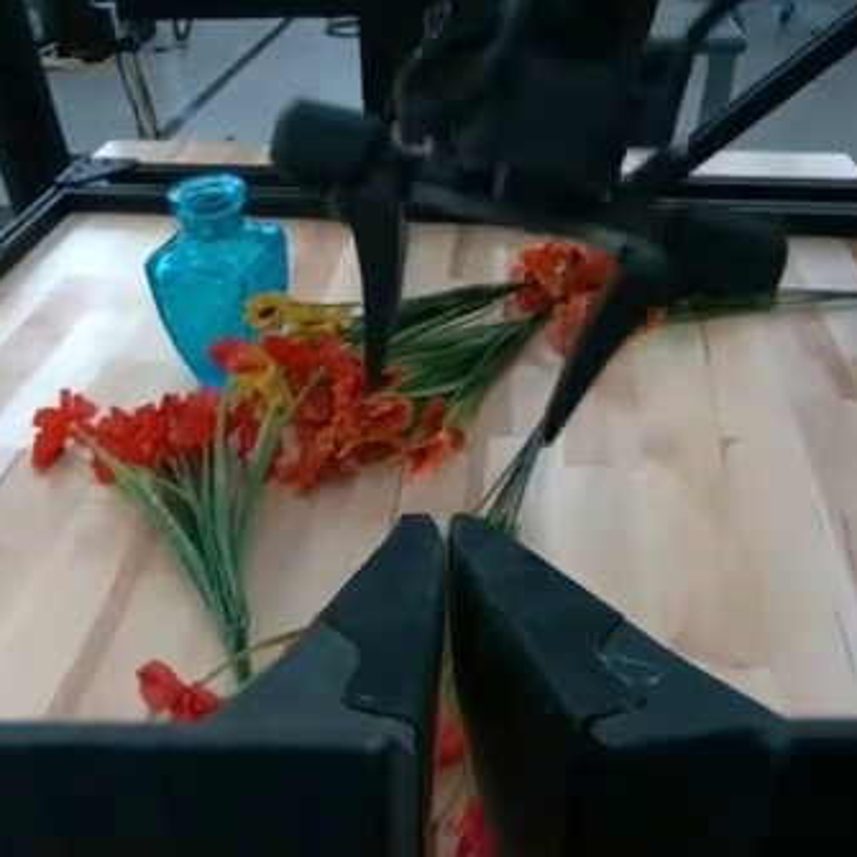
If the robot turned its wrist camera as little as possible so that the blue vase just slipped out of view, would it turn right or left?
right

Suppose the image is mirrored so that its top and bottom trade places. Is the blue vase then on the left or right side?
left

